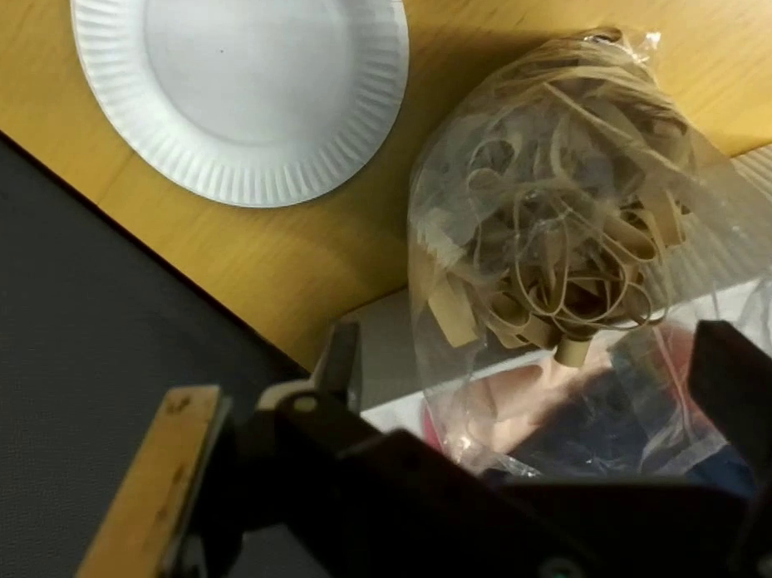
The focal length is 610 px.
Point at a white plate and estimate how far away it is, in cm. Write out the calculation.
Location: (244, 70)
Endpoints: (94, 93), (402, 93)
Size in pixels = 402 - 94 = 308 px
True size ≈ 21.9 cm
Distance from the camera = focal length × true size / size in pixels = 610 × 21.9 / 308 = 43.4 cm
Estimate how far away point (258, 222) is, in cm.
47.8
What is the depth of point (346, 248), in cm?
47.8
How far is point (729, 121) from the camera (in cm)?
39.9
